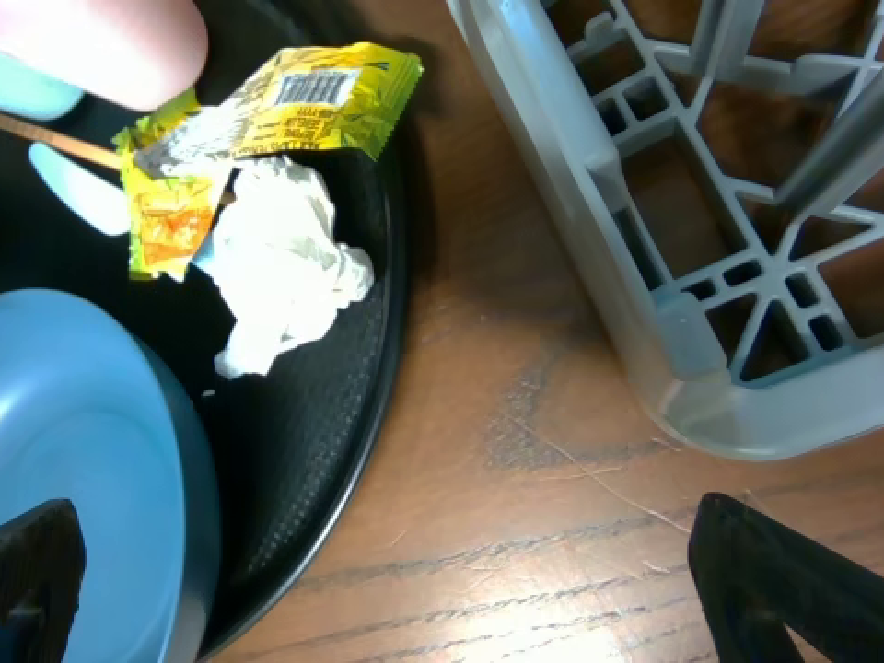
Prompt: Which image direction, right or left, takes a centred tool toward the blue plate @ 30,413?
Response: left

Prompt: To set a cup down as far from the blue plate @ 30,413 as possible, which side of the image should it go on, right or left?
Response: right

